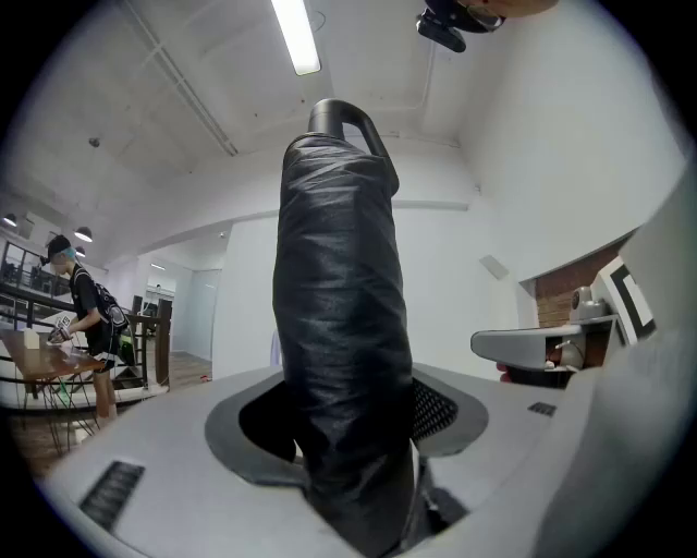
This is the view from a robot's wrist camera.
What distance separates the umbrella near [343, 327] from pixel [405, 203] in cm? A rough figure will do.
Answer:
Around 151 centimetres.
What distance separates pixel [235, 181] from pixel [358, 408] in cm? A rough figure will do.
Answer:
Around 258 centimetres.
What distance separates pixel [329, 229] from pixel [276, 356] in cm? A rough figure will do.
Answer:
Around 94 centimetres.
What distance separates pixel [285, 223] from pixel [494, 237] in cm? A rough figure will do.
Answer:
Around 155 centimetres.
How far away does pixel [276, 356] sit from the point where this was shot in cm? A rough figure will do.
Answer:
Roughly 81 centimetres from the viewpoint.
